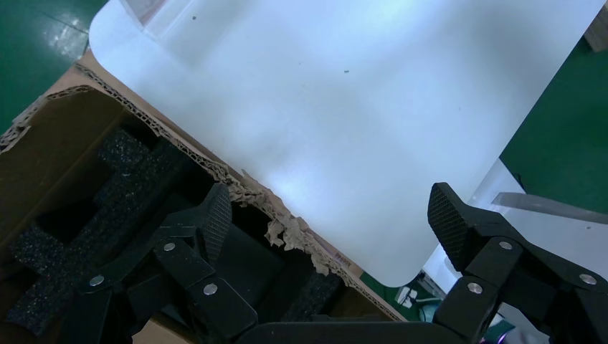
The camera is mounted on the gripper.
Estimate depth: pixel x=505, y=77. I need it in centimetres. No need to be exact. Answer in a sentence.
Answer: Looking through the camera, pixel x=505, y=77 is about 51 centimetres away.
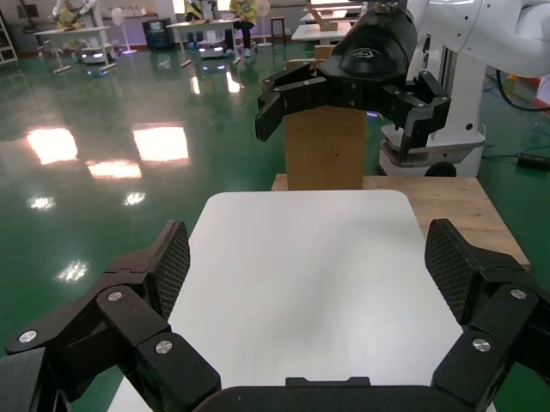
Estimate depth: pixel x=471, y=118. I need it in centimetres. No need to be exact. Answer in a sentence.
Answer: Looking through the camera, pixel x=471, y=118 is about 187 centimetres away.
